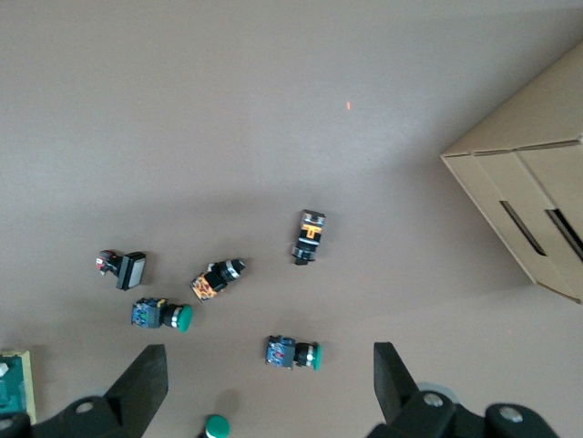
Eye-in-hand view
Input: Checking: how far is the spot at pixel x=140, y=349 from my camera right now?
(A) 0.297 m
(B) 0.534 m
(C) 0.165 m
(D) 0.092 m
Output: (B)
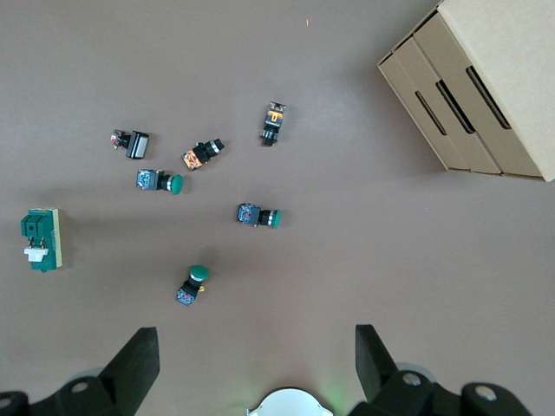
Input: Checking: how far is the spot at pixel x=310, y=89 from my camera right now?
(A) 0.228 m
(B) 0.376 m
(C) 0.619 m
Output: (C)
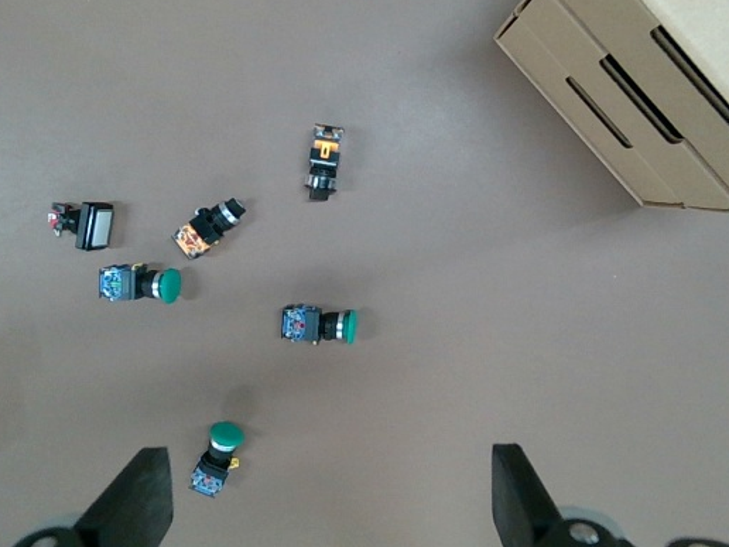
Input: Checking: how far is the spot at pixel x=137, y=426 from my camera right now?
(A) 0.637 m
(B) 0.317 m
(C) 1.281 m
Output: (A)
